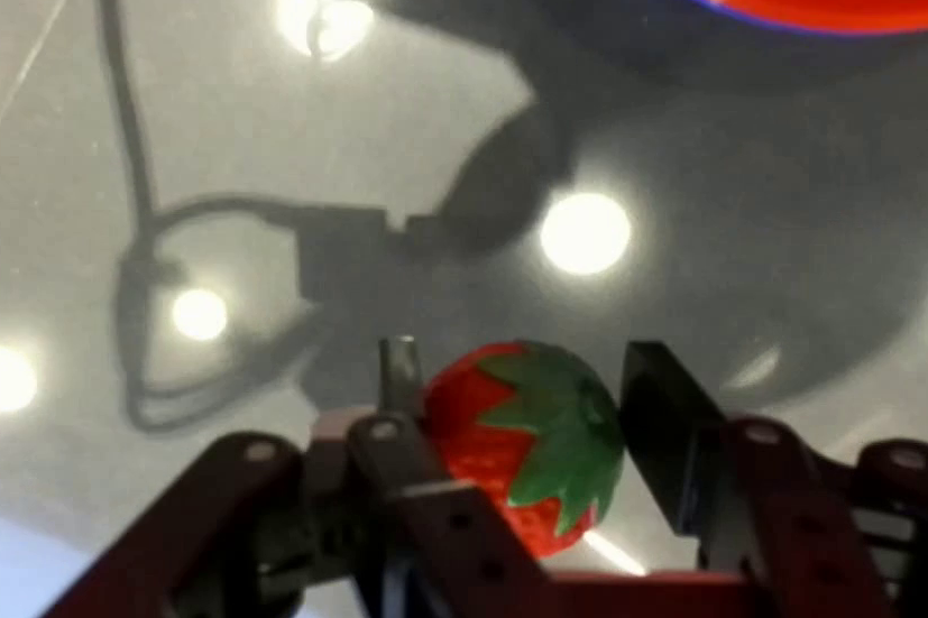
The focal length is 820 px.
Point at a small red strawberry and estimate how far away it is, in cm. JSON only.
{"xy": [520, 427], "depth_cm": 15.0}
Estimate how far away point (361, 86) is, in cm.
22.2
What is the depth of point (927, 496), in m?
0.11
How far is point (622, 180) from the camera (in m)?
0.23
